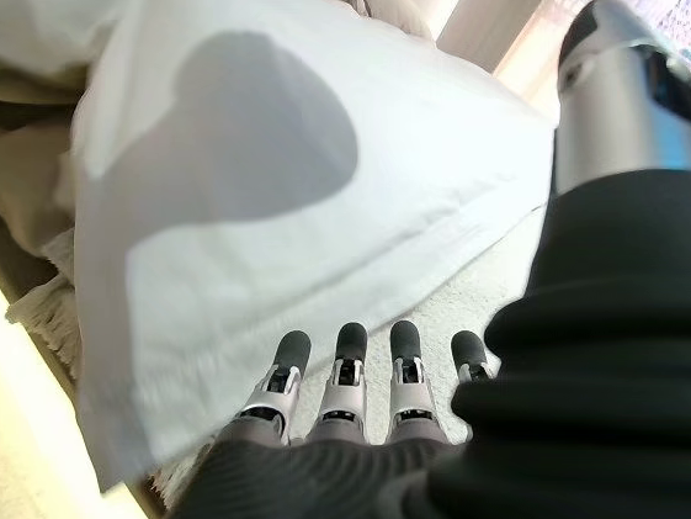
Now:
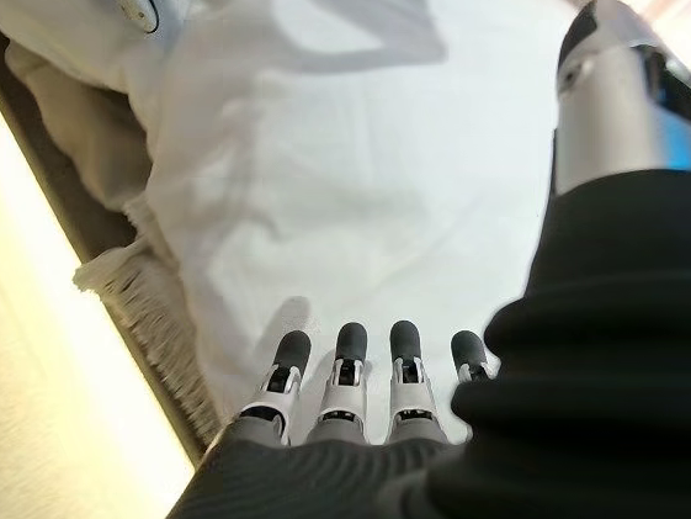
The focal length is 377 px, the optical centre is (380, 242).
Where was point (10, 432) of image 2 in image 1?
out of view
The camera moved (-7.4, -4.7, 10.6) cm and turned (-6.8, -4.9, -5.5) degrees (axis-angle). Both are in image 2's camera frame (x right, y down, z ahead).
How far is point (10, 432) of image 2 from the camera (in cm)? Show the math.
In image 1: out of view, so can't triangulate
Estimated depth ~ 34.6 cm
